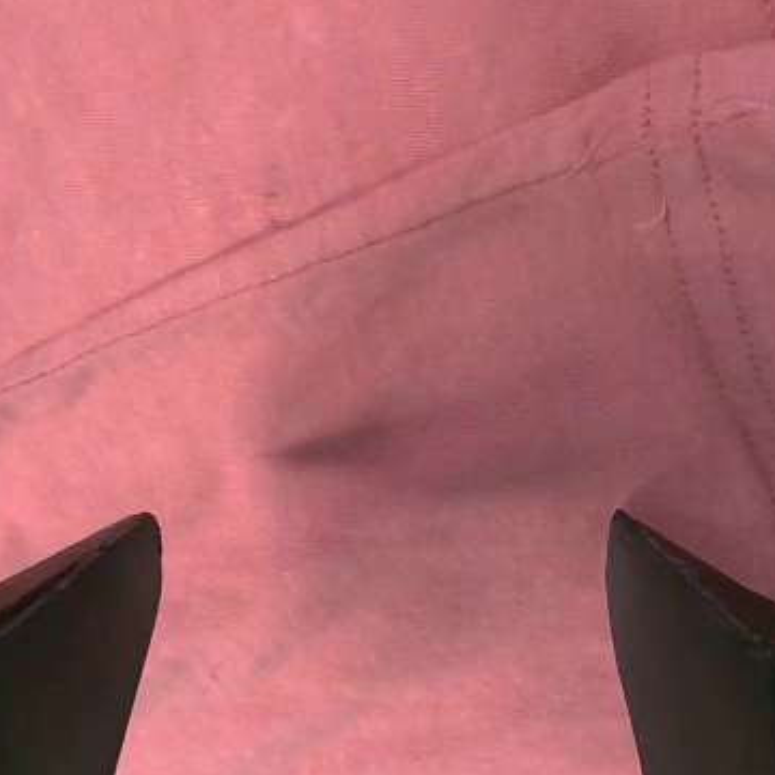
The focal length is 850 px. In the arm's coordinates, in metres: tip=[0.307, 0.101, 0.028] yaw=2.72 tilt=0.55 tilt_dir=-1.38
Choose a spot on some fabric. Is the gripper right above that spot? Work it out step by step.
Fabric: at (379, 255)
Where the gripper would land: (411, 492)
Gap right in the image ≈ -0.005 m
Gap up in the image ≈ 0.046 m
Image right, in the arm's axes = (cos(yaw), sin(yaw)) = (cos(2.72), sin(2.72)) = (-0.912, 0.409)
Image up, in the arm's axes = (-sin(yaw), cos(yaw)) = (-0.409, -0.912)
Move = gap right × image right + gap up × image up = -0.005 × (-0.912, 0.409) + 0.046 × (-0.409, -0.912) = (-0.014, -0.044) m
New position = tip + move = (0.307, 0.101) + (-0.014, -0.044) = (0.293, 0.057) m
Distance to move = √((-0.014)² + (-0.044)²) = 0.046 m
Lined up (within 0.02 m)? 0.046 ≥ 0.02, so no
